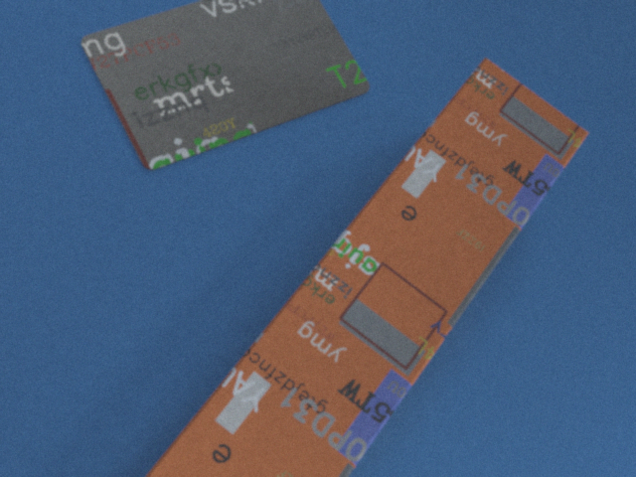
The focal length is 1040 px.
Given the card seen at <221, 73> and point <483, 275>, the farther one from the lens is the card seen at <221, 73>.
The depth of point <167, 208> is 0.329 m.
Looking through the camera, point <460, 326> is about 0.335 m away.
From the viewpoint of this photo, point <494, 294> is 0.342 m away.
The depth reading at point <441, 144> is 0.309 m.
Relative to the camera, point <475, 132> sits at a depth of 0.313 m.
